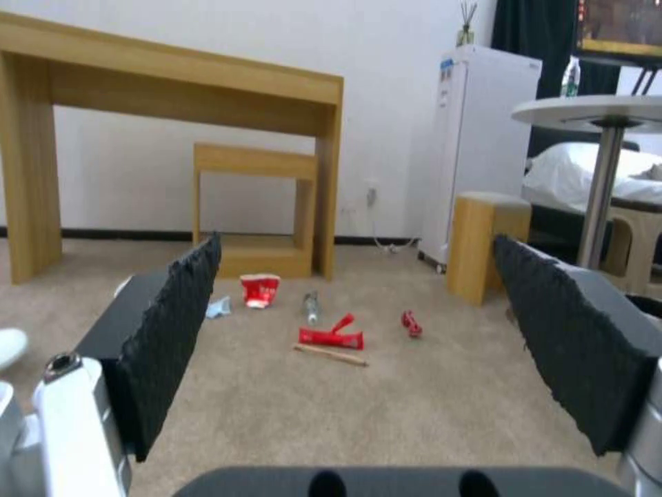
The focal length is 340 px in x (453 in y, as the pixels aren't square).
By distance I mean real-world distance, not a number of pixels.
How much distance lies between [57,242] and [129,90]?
0.657m

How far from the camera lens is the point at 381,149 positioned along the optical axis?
2340 mm

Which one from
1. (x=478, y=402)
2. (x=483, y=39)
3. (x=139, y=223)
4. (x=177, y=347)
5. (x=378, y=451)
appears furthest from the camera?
(x=483, y=39)

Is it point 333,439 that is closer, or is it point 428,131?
point 333,439

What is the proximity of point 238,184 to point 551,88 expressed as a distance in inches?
100.26

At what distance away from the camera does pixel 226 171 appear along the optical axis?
1.506 metres

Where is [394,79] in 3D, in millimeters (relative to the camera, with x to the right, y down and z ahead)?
(443, -874, 2283)

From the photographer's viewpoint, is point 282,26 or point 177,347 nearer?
point 177,347

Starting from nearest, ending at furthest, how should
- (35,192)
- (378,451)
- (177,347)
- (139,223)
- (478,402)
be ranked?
(177,347), (378,451), (478,402), (35,192), (139,223)

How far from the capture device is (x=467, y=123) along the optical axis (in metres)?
1.860

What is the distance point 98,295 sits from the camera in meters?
1.303

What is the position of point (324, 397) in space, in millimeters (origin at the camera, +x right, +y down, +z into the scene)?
(-17, 308, 911)

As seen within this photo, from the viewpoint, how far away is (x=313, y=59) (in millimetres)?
2099

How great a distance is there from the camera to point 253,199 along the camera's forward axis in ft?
6.983

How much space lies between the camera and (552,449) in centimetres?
83.0

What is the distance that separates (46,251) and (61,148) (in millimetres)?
543

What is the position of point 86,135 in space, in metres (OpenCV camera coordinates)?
(-1.348, -0.465, 1.820)

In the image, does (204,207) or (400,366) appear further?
(204,207)

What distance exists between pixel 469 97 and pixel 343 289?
107.8cm

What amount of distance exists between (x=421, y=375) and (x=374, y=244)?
1423mm

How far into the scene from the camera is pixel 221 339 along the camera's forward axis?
1116 millimetres

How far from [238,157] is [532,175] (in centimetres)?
226.8

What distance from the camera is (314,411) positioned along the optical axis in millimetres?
859
